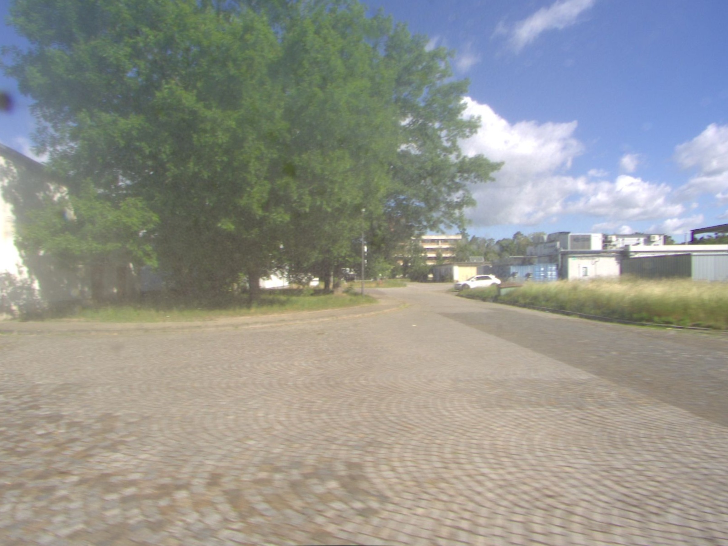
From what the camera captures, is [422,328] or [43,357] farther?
[422,328]

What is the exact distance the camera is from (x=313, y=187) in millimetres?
17467

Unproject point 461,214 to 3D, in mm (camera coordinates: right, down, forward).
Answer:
(6252, -3637, 29423)

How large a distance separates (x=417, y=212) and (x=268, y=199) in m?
15.3

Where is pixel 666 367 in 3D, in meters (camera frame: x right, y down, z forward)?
(5.04, 1.52, 7.72)

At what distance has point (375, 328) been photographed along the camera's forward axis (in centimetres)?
1403

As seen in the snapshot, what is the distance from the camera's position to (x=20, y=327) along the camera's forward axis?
41.2 ft

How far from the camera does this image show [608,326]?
15.2 m

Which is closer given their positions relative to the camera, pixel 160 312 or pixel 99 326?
pixel 99 326

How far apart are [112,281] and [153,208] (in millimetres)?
9161

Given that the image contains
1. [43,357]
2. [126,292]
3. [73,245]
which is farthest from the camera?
[126,292]

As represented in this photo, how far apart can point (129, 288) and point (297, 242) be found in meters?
11.4

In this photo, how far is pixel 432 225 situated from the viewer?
31.3m

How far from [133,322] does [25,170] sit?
6783 mm

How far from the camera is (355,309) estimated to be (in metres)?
21.3

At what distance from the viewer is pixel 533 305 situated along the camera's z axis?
24.1m

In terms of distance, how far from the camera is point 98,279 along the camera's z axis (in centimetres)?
1977

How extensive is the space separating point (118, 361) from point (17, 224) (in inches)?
414

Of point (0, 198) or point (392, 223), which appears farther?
point (392, 223)

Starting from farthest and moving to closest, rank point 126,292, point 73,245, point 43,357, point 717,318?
point 126,292, point 717,318, point 73,245, point 43,357

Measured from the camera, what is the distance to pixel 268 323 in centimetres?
1499

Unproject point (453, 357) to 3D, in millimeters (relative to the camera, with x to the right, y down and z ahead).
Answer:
(1709, 1573, 8668)

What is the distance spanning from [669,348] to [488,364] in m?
4.92
